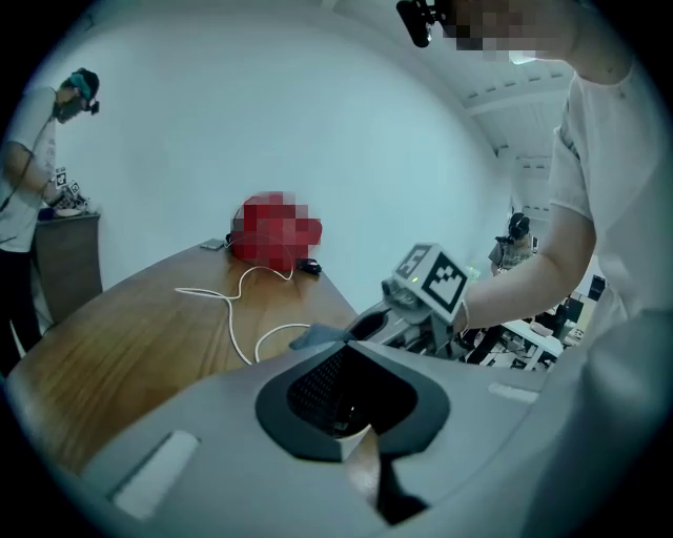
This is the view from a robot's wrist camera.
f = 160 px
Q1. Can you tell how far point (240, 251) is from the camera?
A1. Somewhere near 22.2 inches.

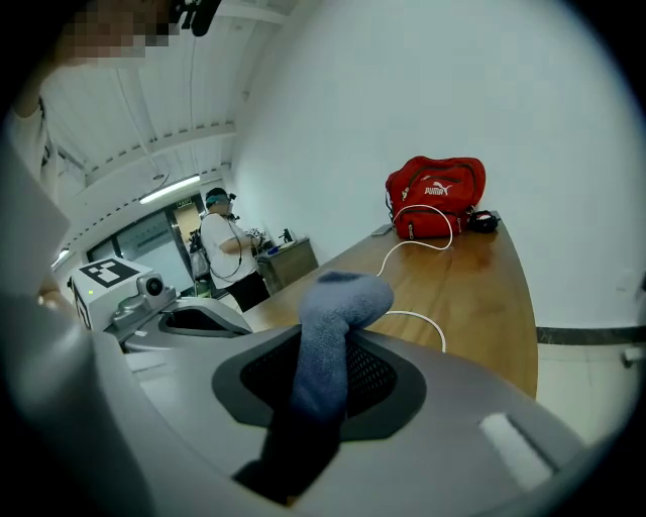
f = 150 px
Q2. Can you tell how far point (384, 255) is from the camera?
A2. Somewhere near 19.1 inches.

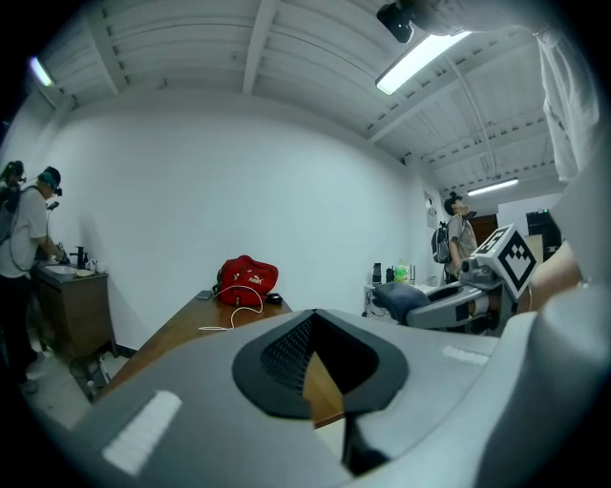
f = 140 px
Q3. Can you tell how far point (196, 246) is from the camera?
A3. Somewhere near 35.3 inches.

